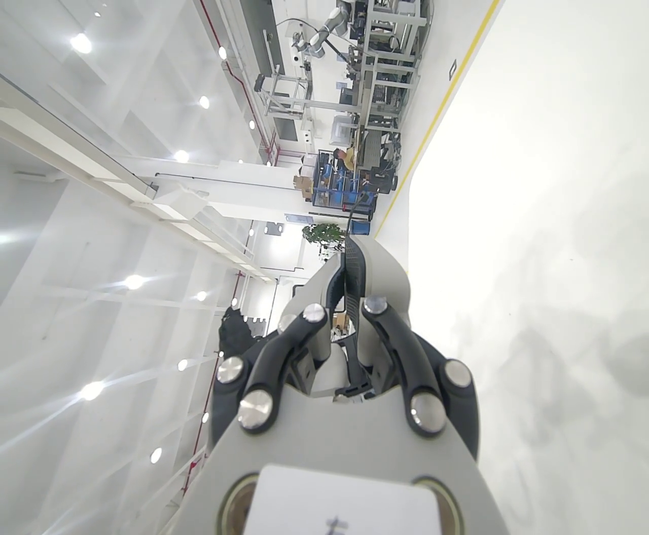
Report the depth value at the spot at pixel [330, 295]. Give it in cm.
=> 9.8 cm
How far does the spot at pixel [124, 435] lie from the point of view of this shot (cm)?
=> 372.4 cm
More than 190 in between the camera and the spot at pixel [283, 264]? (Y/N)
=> Y
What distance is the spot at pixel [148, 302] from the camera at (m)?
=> 4.162 m
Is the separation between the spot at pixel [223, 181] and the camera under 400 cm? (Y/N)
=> N
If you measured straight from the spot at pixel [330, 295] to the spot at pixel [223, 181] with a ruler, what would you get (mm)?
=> 5829 mm
